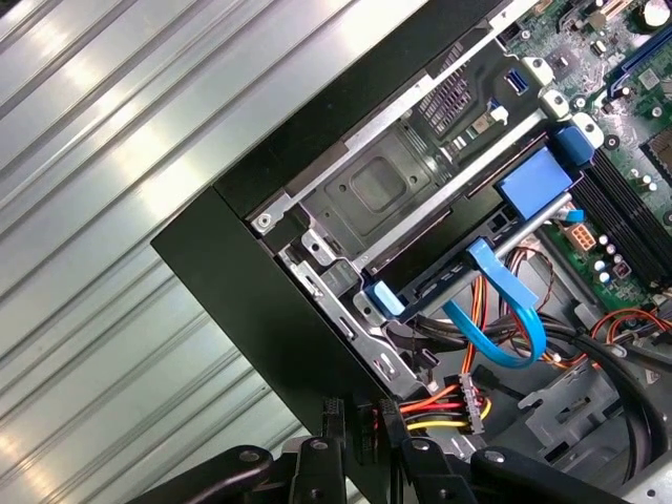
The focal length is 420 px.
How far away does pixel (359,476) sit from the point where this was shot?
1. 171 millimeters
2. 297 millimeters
1. 171 millimeters

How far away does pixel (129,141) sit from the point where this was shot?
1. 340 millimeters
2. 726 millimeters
1. 340 millimeters

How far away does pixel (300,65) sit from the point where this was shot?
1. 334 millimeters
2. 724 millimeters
1. 334 millimeters

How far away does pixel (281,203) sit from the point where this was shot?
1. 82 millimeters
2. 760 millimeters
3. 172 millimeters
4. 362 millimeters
3. 172 millimeters

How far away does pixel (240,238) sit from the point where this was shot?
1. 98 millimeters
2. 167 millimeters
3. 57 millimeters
2. 167 millimeters

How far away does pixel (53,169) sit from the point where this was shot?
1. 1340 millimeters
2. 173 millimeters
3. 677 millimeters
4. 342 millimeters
4. 342 millimeters

